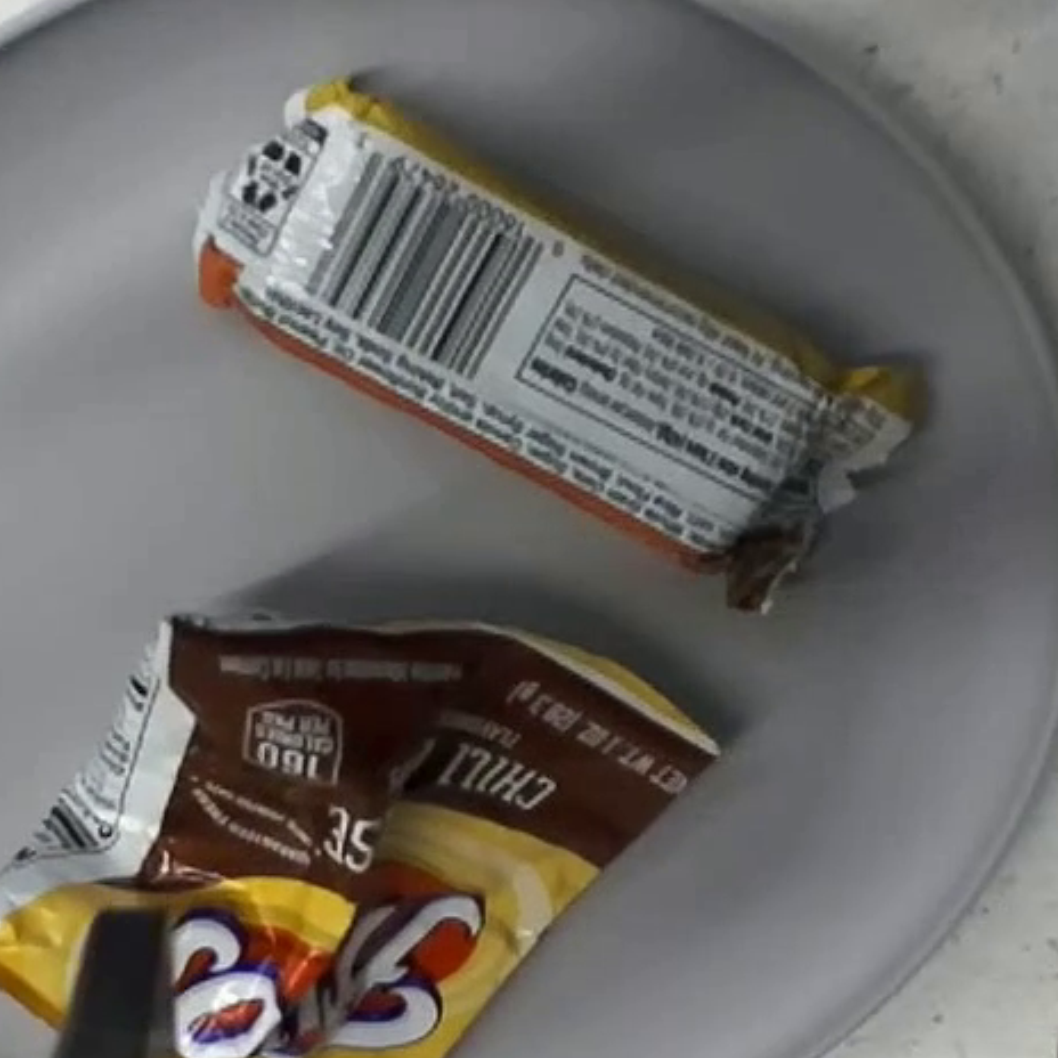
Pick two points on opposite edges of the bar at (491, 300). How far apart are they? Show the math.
True size ≈ 12.5 cm
Opposite edges: (243, 157), (841, 502)
Size in the image = √((841 - 243)² + (502 - 157)²) = 690 px
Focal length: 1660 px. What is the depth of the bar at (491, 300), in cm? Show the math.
Distance from the camera = focal length · true size / size in the image = 1660 · 12.5 / 690 = 30.1 cm
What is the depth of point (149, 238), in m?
0.29
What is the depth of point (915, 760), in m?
0.34
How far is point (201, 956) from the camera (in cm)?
32.5
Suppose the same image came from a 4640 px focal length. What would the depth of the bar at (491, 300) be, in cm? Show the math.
Distance from the camera = focal length · true size / size in the image = 4640 · 12.5 / 690 = 84.1 cm
